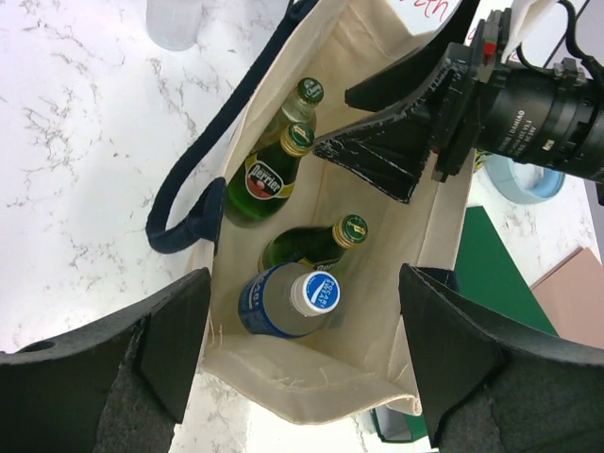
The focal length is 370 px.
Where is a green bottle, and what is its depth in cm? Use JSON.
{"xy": [317, 247], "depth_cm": 34.5}
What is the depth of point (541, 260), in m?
0.692
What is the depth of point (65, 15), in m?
0.450
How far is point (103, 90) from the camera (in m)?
0.444
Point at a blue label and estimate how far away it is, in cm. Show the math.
Location: (322, 287)
Endpoints: (310, 278), (334, 302)
Size in the image = sqrt((334 - 310)**2 + (302 - 278)**2) = 34 px
Physical size ~ 2.4 cm
Depth = focal length * physical size / size in the image = 370 * 2.4 / 34 = 26.1 cm
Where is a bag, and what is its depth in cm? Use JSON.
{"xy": [346, 368], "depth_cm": 23.8}
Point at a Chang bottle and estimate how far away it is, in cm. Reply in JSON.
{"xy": [303, 99], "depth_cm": 35.5}
